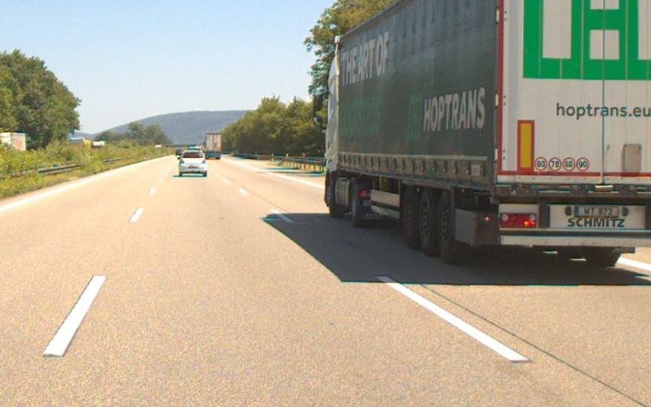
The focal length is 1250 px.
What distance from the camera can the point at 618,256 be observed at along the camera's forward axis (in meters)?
16.9

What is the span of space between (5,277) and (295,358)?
21.5ft

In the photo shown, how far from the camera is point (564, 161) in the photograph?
1366 cm

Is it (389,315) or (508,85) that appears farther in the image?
(508,85)

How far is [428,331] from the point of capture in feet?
35.4

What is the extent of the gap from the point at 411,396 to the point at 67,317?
4.52 metres

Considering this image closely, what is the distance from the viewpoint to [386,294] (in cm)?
1365

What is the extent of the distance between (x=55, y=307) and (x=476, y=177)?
576cm

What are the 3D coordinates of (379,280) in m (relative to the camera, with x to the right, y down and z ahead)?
(0.64, 0.88, 15.17)

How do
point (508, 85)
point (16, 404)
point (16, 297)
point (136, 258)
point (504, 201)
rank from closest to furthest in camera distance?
1. point (16, 404)
2. point (16, 297)
3. point (508, 85)
4. point (504, 201)
5. point (136, 258)

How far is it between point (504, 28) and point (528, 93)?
1.19 meters

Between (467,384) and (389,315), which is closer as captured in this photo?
(467,384)

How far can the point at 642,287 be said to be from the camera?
14499mm

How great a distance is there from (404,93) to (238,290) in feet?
24.6

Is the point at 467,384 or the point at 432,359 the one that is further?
the point at 432,359

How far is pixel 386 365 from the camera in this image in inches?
358

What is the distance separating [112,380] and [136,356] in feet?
3.19

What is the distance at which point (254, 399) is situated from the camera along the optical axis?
25.8 ft

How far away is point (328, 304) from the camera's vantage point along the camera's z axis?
499 inches

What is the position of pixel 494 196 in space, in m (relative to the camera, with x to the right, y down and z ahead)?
(2.08, -0.09, 15.68)

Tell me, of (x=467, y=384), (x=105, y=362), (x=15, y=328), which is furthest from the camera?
(x=15, y=328)

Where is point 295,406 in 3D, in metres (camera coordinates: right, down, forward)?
(-0.18, 1.17, 7.59)

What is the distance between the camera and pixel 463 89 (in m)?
16.5
